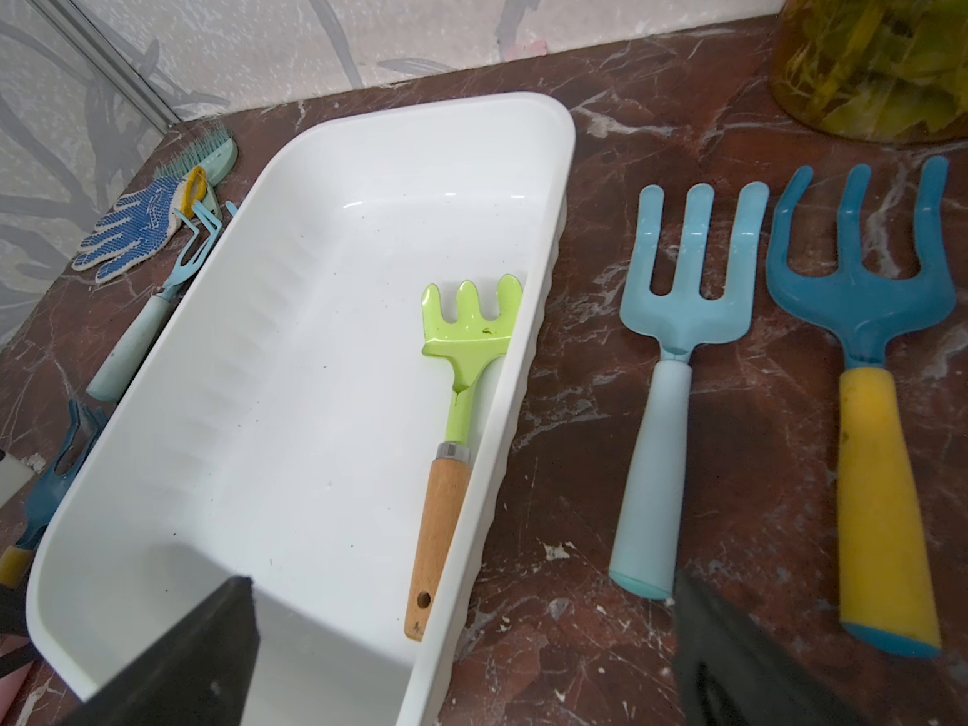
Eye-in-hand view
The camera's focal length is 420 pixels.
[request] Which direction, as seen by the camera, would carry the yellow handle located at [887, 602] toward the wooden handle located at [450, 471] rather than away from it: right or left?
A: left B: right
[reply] A
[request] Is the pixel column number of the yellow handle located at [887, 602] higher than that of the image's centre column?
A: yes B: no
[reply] A
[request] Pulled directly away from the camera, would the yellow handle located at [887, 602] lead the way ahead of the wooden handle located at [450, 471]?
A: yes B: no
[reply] B
